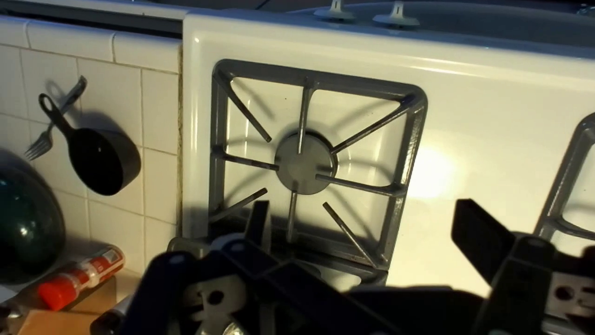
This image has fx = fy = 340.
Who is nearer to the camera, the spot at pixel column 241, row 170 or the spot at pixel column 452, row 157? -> The spot at pixel column 452, row 157
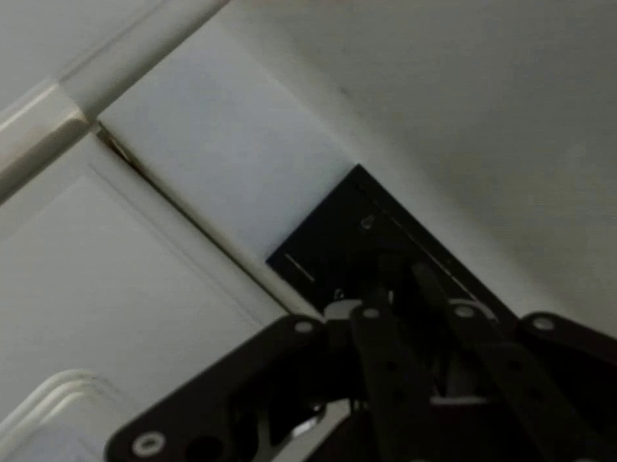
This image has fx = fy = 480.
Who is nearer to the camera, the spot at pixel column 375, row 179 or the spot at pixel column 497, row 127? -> The spot at pixel column 497, row 127
